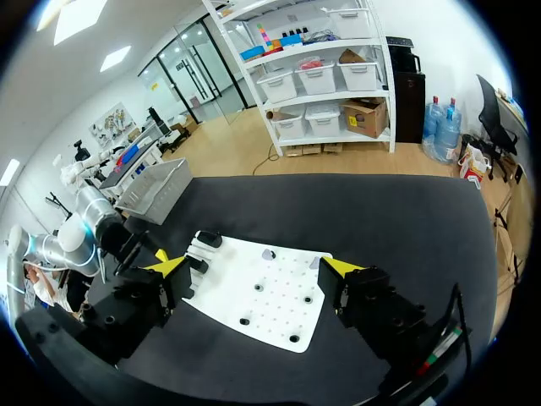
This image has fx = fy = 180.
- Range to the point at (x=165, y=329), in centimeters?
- 25.1cm
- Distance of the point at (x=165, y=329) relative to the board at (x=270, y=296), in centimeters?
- 24.1cm
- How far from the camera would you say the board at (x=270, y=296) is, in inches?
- 9.5in
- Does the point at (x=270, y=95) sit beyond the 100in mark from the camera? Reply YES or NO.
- NO
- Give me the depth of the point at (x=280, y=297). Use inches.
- 9.2in
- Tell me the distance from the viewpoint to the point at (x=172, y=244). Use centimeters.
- 41.5cm
